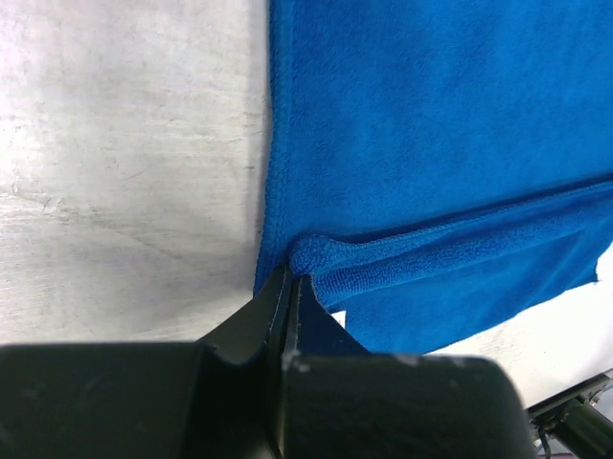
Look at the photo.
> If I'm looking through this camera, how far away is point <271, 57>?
0.118 metres
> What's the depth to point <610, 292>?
0.378 metres
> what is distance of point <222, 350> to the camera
0.070 metres
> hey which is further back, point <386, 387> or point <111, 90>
point <111, 90>
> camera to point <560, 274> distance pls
0.285 metres
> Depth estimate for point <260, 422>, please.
0.061 metres
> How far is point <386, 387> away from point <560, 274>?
0.318 metres
